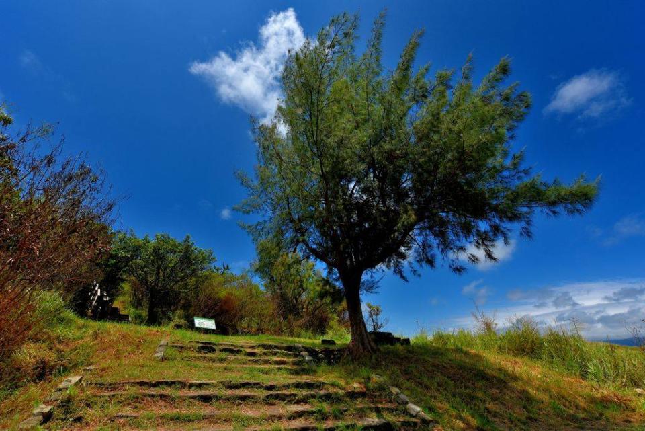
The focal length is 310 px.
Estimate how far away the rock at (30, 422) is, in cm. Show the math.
Edges: (18, 428), (42, 418)
Actual size ≈ 33.1 cm
Size in the image = √((42 - 18)² + (428 - 418)²) = 26 px
Depth = focal length · actual size / size in the image = 310 · 33.1 / 26 = 394.7 cm
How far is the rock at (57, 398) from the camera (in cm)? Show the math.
Edges: (46, 402), (66, 391)
Actual size ≈ 34.7 cm
Size in the image = √((66 - 46)² + (402 - 391)²) = 23 px
Depth = focal length · actual size / size in the image = 310 · 34.7 / 23 = 467.7 cm
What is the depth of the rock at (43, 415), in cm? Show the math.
Edges: (32, 413), (53, 413)
Actual size ≈ 28.6 cm
Size in the image = 53 - 32 = 21 px
Depth = focal length · actual size / size in the image = 310 · 28.6 / 21 = 422.2 cm
